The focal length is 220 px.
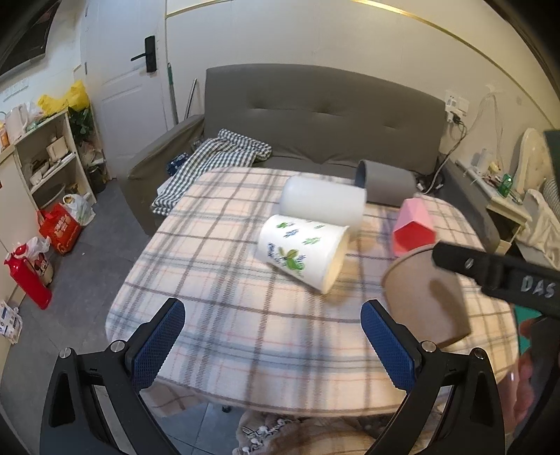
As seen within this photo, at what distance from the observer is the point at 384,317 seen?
86mm

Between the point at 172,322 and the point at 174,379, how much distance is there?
0.113 meters

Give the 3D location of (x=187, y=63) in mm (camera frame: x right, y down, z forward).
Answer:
(-452, -941, 796)

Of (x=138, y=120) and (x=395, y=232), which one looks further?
(x=138, y=120)

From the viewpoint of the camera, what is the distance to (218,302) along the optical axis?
210mm

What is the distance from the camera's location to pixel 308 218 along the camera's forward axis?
24.9 centimetres

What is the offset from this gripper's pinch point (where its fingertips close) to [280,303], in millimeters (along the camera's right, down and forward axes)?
(8, 30, 82)

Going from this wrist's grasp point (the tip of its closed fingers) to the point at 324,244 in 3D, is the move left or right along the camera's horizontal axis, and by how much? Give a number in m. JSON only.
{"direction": "right", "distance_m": 0.046}

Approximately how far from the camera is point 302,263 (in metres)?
0.195

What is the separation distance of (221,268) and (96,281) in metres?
0.982

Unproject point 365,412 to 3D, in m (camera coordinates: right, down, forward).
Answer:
(0.082, 0.151, 0.130)

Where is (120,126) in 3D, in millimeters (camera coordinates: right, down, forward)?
(-1123, -840, 1137)

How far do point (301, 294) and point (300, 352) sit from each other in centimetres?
6.4

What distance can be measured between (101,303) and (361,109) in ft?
4.654

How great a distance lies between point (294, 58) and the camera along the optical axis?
73.0cm

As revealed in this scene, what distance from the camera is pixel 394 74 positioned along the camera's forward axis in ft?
2.153

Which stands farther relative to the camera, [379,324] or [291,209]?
[291,209]

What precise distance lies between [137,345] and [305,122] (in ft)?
3.174

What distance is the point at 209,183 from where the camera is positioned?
14.93 inches

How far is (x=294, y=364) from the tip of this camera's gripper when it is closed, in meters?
0.086

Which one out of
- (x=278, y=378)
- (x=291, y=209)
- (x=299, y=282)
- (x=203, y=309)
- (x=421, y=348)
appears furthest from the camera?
(x=291, y=209)

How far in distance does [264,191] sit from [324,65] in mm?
845

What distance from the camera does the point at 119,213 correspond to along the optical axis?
1148 millimetres

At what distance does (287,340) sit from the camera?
184 mm

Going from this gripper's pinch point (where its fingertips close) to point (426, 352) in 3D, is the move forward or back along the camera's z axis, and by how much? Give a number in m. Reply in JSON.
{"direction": "back", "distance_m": 0.072}

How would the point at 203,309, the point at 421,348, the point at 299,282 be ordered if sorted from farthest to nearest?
the point at 299,282, the point at 203,309, the point at 421,348

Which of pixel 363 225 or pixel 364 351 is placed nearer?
pixel 364 351
